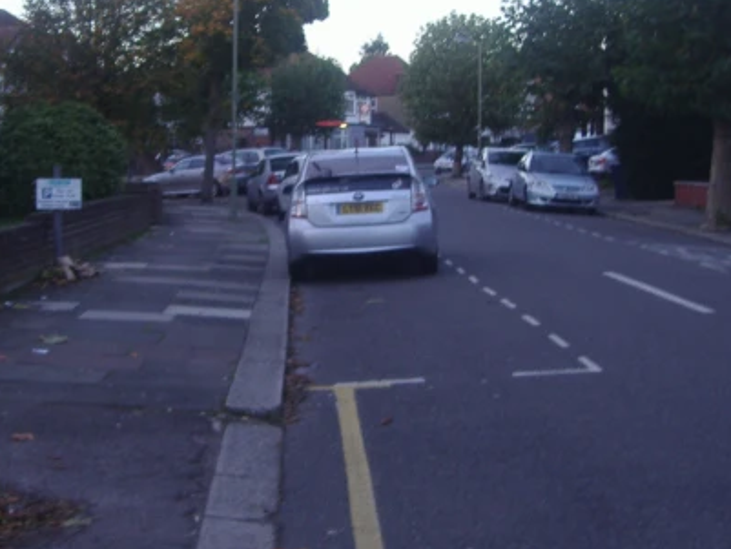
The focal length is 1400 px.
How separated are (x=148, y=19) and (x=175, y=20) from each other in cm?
80

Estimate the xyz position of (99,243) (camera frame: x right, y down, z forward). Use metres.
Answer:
(-3.91, -0.46, 20.37)

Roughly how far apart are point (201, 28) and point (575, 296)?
84.2 ft

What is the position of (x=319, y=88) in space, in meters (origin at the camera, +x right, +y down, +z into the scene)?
(-2.61, -10.65, 79.64)

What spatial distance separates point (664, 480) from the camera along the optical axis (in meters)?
7.42

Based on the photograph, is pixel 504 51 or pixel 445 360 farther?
pixel 504 51

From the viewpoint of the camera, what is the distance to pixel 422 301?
15541 millimetres

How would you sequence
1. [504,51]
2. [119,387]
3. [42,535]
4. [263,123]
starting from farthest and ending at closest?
[263,123], [504,51], [119,387], [42,535]

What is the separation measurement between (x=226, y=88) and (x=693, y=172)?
46.9 feet

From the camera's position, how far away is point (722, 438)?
27.5 ft

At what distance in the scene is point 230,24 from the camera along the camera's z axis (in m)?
40.7

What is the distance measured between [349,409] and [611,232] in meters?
19.3

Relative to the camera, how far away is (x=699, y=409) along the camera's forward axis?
30.4 feet

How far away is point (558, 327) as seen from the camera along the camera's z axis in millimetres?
13284

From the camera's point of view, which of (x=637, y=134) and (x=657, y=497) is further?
(x=637, y=134)

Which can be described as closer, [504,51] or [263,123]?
[504,51]

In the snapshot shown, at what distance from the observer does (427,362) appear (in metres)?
11.4

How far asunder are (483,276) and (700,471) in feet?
35.0

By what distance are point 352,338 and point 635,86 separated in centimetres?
1754

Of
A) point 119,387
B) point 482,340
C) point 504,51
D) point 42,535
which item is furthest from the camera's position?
point 504,51

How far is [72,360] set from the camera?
10.8 m

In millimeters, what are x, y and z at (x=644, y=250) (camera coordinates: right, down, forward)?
(4524, -389, 22894)

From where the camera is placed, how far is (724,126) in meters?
29.3
